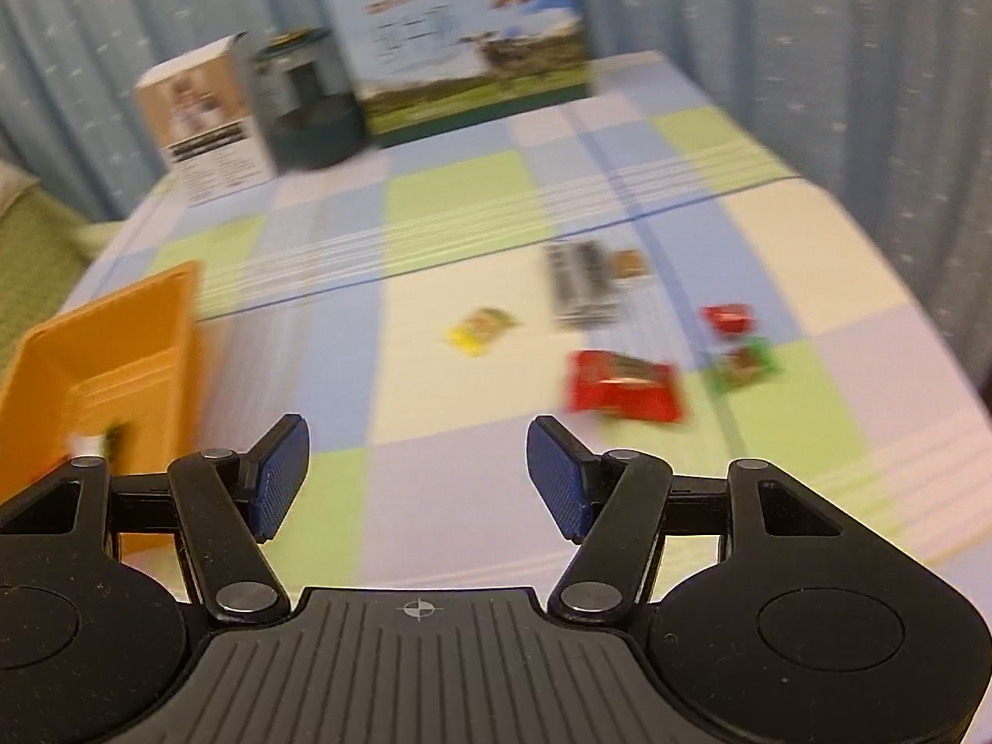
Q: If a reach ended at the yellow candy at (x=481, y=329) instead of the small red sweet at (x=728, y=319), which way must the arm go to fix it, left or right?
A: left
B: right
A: B
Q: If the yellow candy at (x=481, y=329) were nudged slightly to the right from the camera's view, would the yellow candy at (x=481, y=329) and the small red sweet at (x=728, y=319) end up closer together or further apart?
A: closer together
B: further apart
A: A
